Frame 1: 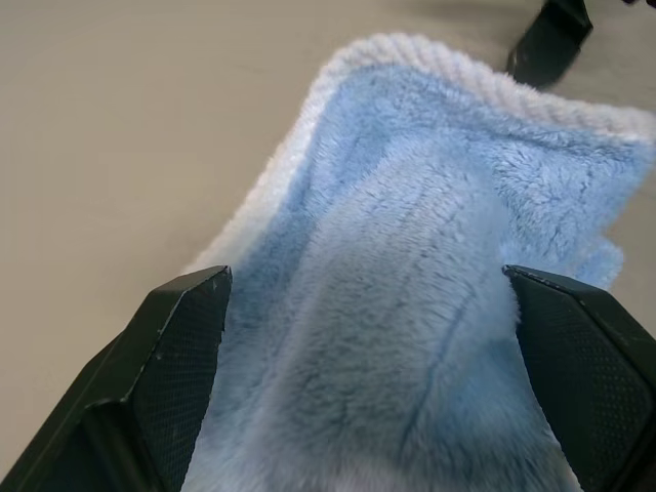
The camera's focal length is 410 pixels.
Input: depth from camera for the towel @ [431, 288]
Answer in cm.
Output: 8.5 centimeters or so.
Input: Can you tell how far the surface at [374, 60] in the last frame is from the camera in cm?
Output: It's about 10.0 centimeters away.
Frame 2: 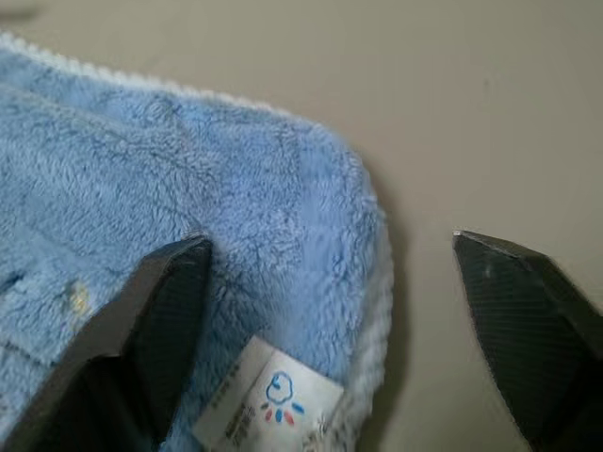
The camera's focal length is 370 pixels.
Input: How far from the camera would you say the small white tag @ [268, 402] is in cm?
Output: Approximately 8.0 centimeters.
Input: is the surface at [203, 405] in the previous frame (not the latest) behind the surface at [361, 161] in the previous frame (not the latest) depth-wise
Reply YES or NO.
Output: NO
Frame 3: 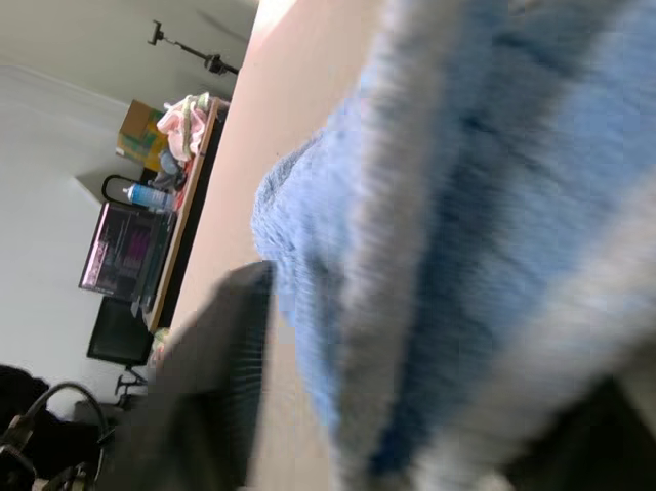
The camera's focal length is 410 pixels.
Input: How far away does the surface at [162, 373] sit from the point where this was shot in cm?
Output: 6.7 centimeters or so.
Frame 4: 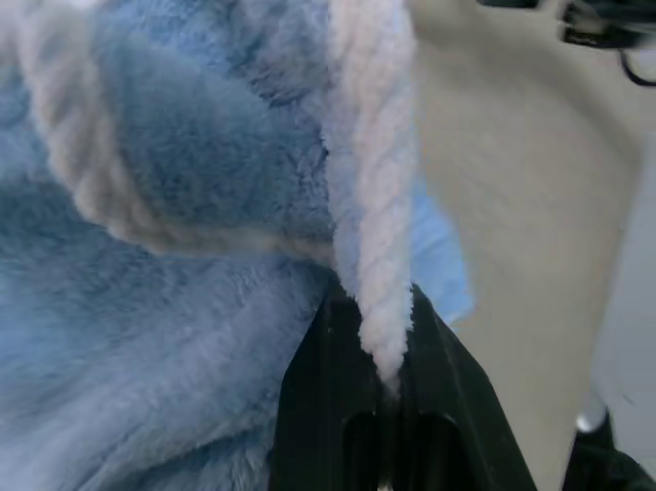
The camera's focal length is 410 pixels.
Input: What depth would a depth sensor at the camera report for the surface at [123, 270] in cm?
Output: The depth is 8.2 centimeters.
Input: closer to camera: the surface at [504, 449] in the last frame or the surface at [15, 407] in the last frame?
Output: The surface at [504, 449] in the last frame sits closer.
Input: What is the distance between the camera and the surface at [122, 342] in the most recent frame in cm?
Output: About 8.3 centimeters.
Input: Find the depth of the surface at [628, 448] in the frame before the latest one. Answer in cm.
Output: 6.0 centimeters.
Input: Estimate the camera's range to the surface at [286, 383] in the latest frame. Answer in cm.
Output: I'd estimate 6.2 centimeters.
